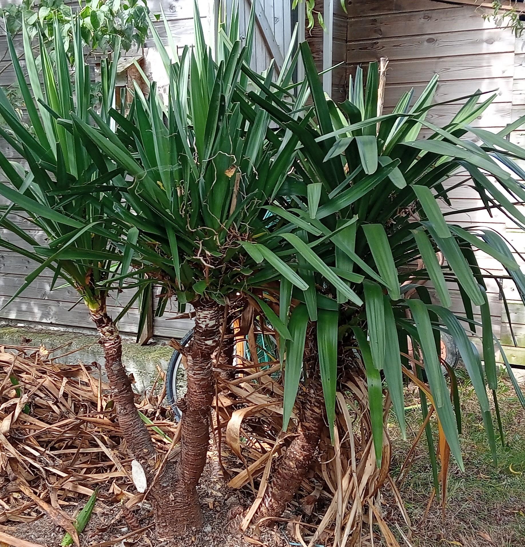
The yucca plant near [199, 210] and the yucca trunk near [135, 426] are 0.87 m apart.
To fit around the yucca trunk near [135, 426], the fingers should spread 0.08 m.
The camera's distance to the yucca plant near [199, 210] comes out to 1.95 m.
In real life, the yucca trunk near [135, 426] is about 0.83 m long.
The z-distance from the camera to the yucca trunk near [135, 426] is 2.39 m.
The real-world length of the yucca plant near [199, 210] comes to approximately 1.47 m.
